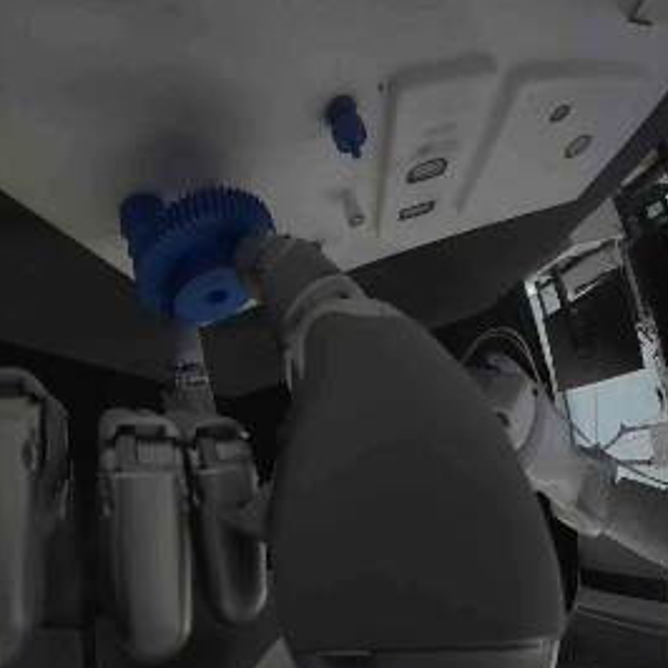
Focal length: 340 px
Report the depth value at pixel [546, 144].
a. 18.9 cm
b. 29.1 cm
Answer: a. 18.9 cm
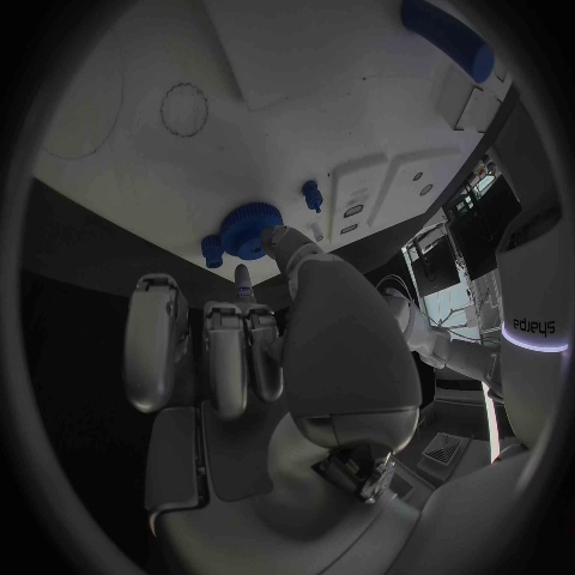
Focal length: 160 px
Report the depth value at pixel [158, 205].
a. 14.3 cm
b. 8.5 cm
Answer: b. 8.5 cm
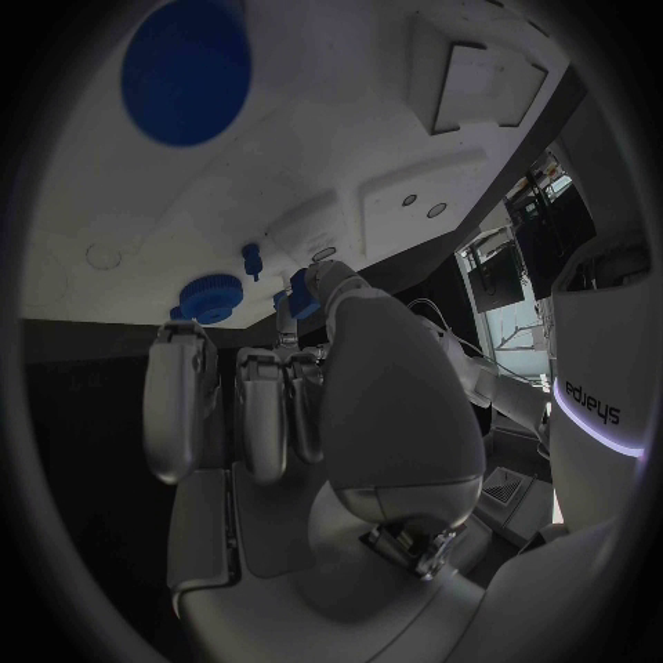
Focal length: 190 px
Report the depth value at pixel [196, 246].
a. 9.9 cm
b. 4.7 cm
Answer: a. 9.9 cm
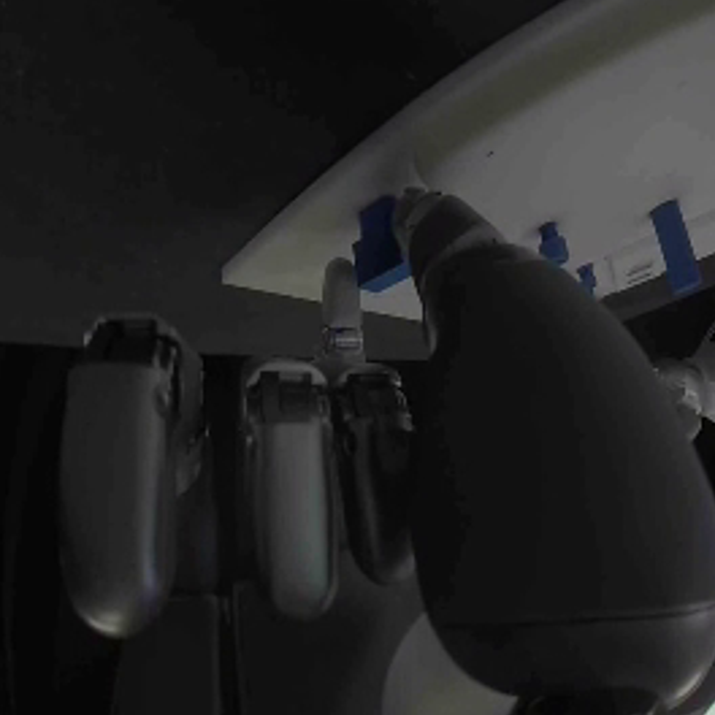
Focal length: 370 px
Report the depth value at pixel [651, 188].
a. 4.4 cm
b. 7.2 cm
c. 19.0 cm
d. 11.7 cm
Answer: d. 11.7 cm
